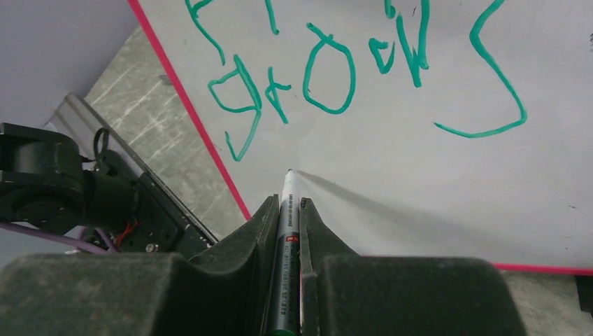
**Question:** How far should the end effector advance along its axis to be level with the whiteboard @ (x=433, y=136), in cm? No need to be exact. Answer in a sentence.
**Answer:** The remaining forward travel before the fingers are even with the whiteboard @ (x=433, y=136) is 3 centimeters.

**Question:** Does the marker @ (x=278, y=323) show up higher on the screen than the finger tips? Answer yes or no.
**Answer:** No.

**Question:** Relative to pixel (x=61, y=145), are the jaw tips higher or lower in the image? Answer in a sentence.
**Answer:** In the image, the jaw tips appear lower than pixel (x=61, y=145).

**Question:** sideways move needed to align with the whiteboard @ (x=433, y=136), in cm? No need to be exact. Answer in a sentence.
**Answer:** Seen from the wrist camera, the whiteboard @ (x=433, y=136) is offset from the fingertips by 8 centimeters right.

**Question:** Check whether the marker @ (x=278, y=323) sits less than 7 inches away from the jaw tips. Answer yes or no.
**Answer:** yes

